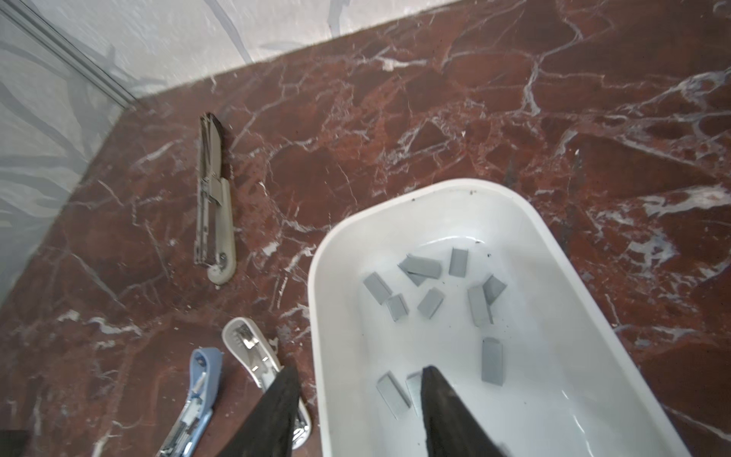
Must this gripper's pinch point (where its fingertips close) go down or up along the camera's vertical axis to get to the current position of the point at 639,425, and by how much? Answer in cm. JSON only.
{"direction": "down", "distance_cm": 3.5}

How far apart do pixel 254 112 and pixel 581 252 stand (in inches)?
18.48

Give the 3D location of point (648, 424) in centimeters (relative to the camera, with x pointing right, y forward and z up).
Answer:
(13.2, 11.5, -8.1)

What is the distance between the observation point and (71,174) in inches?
23.16

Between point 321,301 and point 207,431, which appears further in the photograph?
point 207,431

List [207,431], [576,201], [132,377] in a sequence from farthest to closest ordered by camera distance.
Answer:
[132,377], [207,431], [576,201]

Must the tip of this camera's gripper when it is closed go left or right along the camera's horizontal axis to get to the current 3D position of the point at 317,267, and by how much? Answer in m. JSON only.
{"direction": "left", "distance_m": 0.029}

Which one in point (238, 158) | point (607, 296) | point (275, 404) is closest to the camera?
point (275, 404)

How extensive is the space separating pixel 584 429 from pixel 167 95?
2.678 feet

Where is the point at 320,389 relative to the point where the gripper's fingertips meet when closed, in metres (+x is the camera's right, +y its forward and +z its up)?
(-0.021, 0.067, -0.043)

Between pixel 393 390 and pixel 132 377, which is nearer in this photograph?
pixel 393 390

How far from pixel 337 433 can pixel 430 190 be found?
0.535ft

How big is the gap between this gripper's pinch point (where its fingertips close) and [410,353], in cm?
13.3

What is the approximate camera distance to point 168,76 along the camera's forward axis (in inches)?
24.10

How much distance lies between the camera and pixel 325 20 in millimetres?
465

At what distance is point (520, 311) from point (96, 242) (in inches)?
24.27

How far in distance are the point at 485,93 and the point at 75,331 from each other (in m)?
0.617

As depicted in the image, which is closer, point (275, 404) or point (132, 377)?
point (275, 404)

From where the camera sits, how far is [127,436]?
27.0 cm

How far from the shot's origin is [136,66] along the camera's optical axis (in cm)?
59.9

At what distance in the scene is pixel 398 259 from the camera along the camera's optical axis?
245mm

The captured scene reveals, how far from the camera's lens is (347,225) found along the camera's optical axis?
0.679ft

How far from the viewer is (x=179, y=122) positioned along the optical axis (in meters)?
0.510

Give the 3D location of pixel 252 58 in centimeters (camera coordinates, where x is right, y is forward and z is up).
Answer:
(-21.9, 54.6, 34.1)

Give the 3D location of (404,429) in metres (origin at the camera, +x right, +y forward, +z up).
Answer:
(0.037, 0.192, -0.139)

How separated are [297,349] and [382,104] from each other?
11.64 inches

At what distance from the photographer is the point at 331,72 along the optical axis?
0.411 metres
